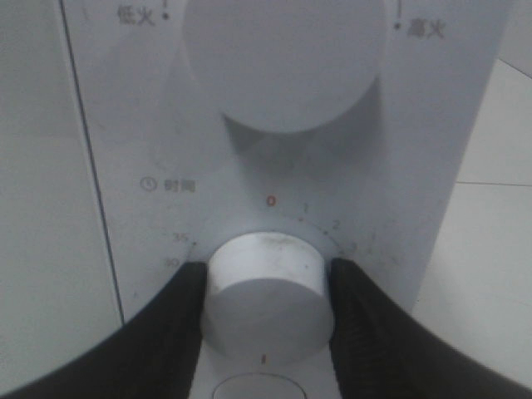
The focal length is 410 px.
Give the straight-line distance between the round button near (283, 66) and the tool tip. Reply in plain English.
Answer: It measures 6.9cm.
